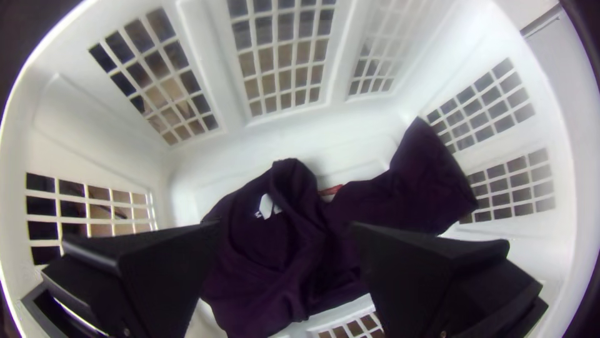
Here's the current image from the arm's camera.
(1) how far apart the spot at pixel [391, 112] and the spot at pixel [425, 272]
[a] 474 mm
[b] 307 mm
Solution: [b] 307 mm
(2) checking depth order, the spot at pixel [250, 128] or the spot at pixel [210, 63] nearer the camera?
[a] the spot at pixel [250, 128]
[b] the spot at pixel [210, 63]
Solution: [b] the spot at pixel [210, 63]
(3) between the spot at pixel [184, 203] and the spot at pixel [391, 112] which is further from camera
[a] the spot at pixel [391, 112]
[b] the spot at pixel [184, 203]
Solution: [a] the spot at pixel [391, 112]
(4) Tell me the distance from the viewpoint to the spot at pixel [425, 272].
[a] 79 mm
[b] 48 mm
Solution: [b] 48 mm
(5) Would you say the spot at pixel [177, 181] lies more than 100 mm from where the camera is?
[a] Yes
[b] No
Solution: [a] Yes
